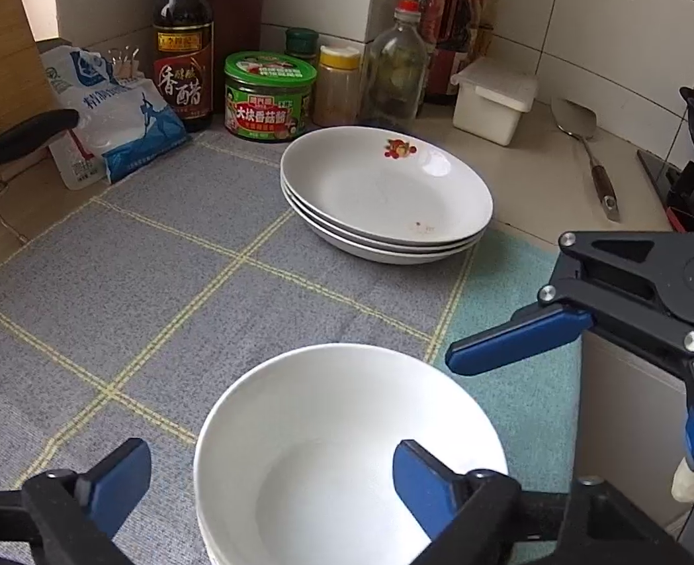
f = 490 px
How do pixel (630, 132) and pixel (307, 142) compare, which is closer to the camera? Tell me briefly.

Pixel (307, 142) is in front.

I'd like to know the distance between pixel (376, 75) and pixel (152, 142). Tell me briefly.

Best guess: 26.9 cm.

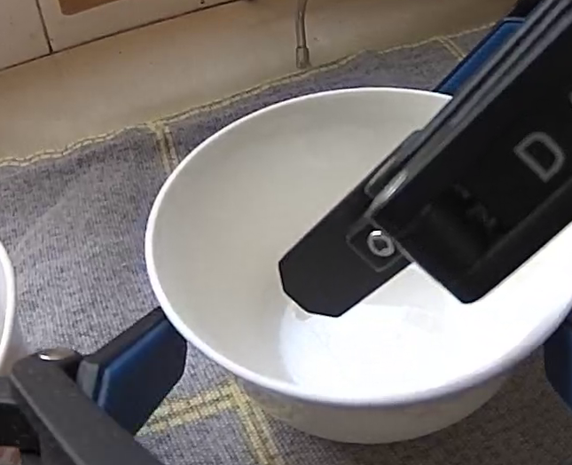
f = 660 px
How do pixel (568, 271) and pixel (424, 337) compare, which is closer to the camera? Tell me briefly.

Pixel (568, 271) is in front.

I'd like to know the distance between pixel (424, 337) and pixel (236, 204). Tell me briefly.

Best guess: 6.6 cm.

